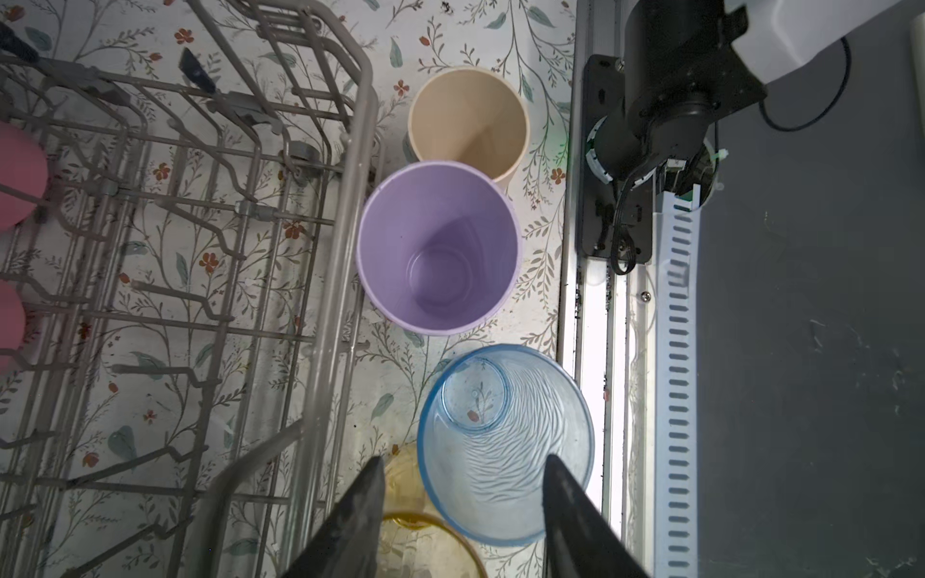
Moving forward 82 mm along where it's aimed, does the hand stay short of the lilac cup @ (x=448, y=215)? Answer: yes
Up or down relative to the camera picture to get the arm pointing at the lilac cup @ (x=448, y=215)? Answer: up
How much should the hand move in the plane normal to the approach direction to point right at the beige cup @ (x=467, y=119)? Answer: 7 mm to the right and 85 mm up
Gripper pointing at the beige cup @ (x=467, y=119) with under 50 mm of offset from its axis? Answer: no
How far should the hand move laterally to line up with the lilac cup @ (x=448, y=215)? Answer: 8 mm to the left
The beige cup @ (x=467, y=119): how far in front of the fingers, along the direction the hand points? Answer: 212 mm
